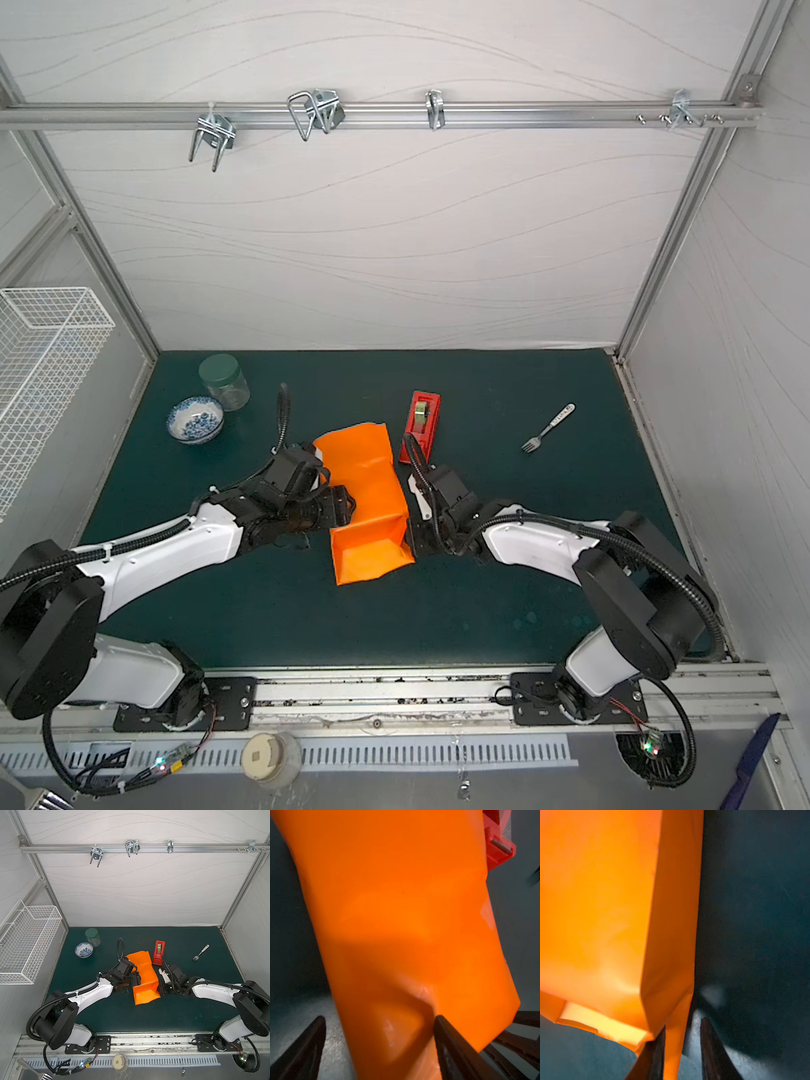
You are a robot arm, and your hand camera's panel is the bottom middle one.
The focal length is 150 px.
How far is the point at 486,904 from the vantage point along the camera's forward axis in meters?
0.113

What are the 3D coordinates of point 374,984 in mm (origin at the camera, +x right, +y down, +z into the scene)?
(-16, 18, 75)

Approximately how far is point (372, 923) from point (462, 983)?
66 mm

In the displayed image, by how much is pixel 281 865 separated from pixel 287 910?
0.125 ft

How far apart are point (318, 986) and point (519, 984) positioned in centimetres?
31.9

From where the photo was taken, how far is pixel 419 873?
0.084 meters

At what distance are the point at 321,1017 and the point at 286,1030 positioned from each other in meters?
0.065

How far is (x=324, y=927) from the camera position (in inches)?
2.58

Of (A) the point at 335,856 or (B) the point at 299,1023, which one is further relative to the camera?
(B) the point at 299,1023

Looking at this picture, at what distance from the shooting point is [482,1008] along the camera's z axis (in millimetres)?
110

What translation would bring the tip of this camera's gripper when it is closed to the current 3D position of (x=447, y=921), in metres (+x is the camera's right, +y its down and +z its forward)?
(0.042, -0.061, 0.001)

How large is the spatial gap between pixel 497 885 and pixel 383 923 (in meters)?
0.271

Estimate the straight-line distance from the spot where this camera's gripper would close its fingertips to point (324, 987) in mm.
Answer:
70

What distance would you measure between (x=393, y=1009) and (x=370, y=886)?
60 mm

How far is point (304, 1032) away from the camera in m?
0.071

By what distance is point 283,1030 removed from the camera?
4.49 inches

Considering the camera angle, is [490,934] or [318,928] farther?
[490,934]

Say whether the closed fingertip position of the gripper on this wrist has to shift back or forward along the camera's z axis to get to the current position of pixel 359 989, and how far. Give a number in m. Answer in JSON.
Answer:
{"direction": "back", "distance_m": 0.021}

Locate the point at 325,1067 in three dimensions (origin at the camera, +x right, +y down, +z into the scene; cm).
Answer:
(-7.4, 10.6, 13.1)

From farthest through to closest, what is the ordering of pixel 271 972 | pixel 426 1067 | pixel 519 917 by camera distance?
pixel 519 917
pixel 271 972
pixel 426 1067

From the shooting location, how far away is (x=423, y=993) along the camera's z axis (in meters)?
0.087

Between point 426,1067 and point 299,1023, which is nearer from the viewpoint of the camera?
point 426,1067

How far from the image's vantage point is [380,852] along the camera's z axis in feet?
0.239

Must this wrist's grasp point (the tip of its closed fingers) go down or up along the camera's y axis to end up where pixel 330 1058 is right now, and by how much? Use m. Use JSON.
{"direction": "down", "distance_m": 0.051}

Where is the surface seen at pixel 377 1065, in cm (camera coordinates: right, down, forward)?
(-1.4, 5.8, 7.8)

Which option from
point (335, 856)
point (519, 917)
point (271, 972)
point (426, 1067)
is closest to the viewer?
point (335, 856)

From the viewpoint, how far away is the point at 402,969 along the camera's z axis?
0.265ft
